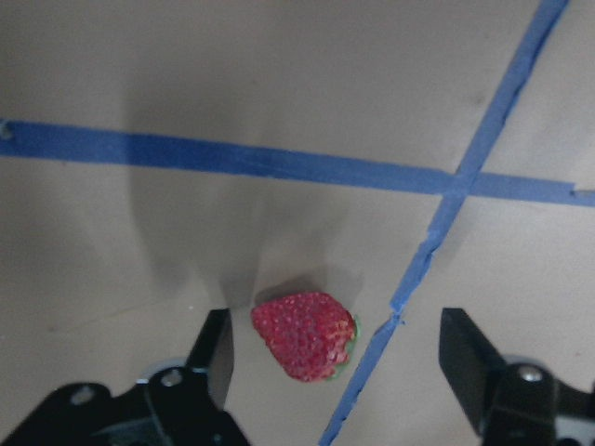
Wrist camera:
The distance from the gripper fingertips to the strawberry near column 307, row 329 is what in cm? Leave out the unit. Answer: 1.6
